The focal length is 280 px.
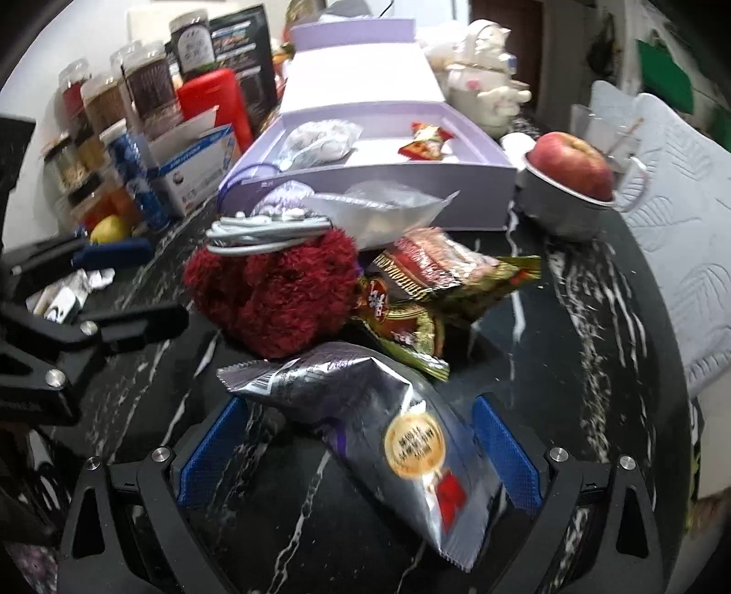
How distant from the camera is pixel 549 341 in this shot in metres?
0.142

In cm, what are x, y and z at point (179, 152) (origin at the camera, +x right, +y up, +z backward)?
(-21.8, 19.2, -24.6)

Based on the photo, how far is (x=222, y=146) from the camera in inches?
10.96

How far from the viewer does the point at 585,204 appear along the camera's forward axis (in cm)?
14.6

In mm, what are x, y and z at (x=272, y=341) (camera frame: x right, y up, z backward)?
(-39, -13, -120)

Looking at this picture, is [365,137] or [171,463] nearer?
[171,463]

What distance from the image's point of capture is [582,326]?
145 millimetres

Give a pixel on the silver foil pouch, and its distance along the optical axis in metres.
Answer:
(402, 433), 0.084 metres

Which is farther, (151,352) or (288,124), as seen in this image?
(288,124)

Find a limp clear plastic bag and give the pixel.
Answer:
(378,205)

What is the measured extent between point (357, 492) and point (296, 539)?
0.038 m

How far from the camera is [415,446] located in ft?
0.263

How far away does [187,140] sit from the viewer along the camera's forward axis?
0.809 feet

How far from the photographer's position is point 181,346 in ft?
0.537

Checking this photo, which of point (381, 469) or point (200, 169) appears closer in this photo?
point (381, 469)

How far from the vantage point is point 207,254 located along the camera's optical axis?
0.132 m

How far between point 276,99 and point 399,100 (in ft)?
0.768

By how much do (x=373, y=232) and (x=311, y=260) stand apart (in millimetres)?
42

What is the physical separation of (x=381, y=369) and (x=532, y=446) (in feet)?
0.192
